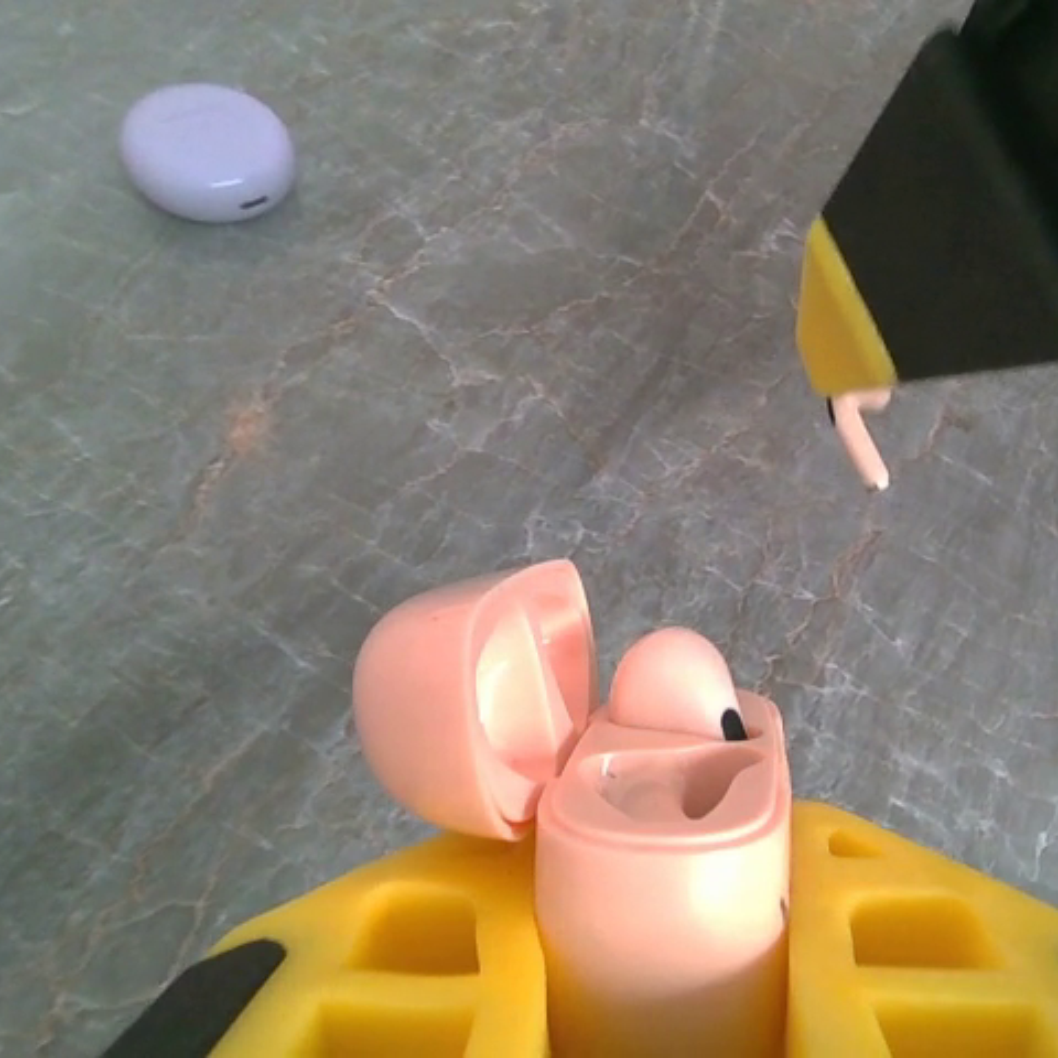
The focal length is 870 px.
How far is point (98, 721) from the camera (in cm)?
19.8
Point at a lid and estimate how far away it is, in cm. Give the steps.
Position in the image: (477, 673)
Opposite edges: (453, 587), (513, 838)
Size in pixels = √((513 - 453)² + (838 - 587)²) = 258 px
True size ≈ 2.1 cm
Distance = focal length × true size / size in pixels = 870 × 2.1 / 258 = 7.1 cm
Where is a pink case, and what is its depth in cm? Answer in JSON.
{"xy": [677, 970], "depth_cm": 6.1}
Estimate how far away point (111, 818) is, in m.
0.189
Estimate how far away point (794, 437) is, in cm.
29.2
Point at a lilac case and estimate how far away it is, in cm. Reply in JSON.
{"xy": [208, 153], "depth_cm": 26.2}
